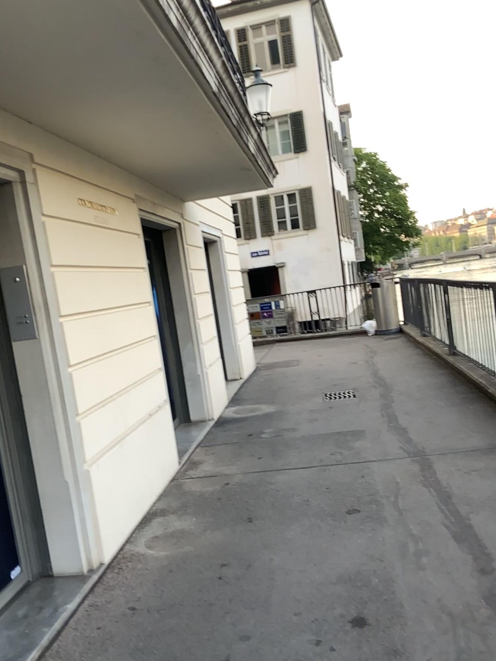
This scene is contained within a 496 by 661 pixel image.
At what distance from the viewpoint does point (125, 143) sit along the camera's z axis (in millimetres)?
4016

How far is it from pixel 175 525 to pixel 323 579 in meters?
1.25

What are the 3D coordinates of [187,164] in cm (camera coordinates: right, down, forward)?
(-47, -130, 500)

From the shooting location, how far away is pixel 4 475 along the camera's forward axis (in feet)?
10.6

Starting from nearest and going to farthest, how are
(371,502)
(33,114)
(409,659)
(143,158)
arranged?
(409,659) → (33,114) → (371,502) → (143,158)

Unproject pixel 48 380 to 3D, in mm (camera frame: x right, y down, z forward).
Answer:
(-1045, 264, 3317)

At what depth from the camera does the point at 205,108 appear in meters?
3.42

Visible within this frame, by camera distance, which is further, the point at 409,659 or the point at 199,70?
the point at 199,70

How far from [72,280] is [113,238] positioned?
0.84m

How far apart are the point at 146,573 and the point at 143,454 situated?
48.9 inches

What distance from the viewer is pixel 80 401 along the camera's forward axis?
3.56 meters

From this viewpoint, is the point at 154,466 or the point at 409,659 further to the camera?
the point at 154,466

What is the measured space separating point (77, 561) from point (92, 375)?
106 cm

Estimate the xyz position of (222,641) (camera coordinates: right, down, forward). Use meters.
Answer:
(-0.10, 1.28, 2.57)

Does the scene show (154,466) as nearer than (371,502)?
No

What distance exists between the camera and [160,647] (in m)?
2.58

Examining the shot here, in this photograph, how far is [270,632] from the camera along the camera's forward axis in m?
2.59

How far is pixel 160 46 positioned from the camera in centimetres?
252

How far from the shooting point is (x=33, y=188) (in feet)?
10.8

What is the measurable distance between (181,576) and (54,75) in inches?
95.8

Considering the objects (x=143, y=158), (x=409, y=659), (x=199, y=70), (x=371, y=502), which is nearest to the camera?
(x=409, y=659)

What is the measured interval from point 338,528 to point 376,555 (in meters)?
0.42

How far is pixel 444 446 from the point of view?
15.5 feet
